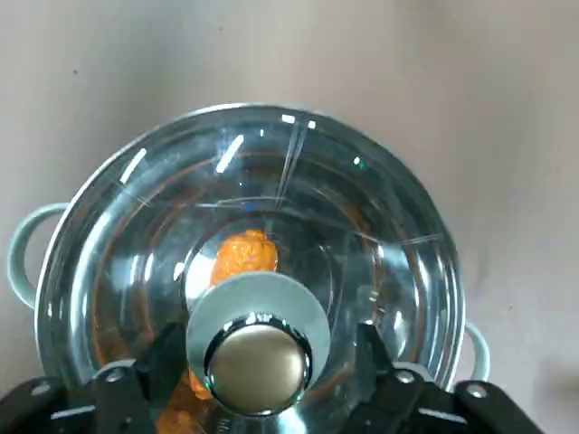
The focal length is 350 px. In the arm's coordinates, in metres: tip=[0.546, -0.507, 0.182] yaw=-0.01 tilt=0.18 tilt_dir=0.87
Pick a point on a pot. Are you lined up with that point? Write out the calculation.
Pot: pixel (272, 169)
Where the gripper would land: (272, 335)
Error right in the image ≈ 0.002 m
Error up in the image ≈ 0.083 m
Image right, in the arm's axes = (cos(yaw), sin(yaw)) = (cos(-0.01), sin(-0.01)) = (1.000, -0.010)
Image up, in the arm's axes = (-sin(yaw), cos(yaw)) = (0.010, 1.000)
Move = error right · image right + error up · image up = 0.002 · (1.000, -0.010) + 0.083 · (0.010, 1.000) = (0.003, 0.083) m
New position = tip + move = (0.546, -0.507) + (0.003, 0.083) = (0.549, -0.424) m
Distance to move = √(0.003² + 0.083²) = 0.083 m
Lined up (within 0.02 m)? 0.083 ≥ 0.02, so no
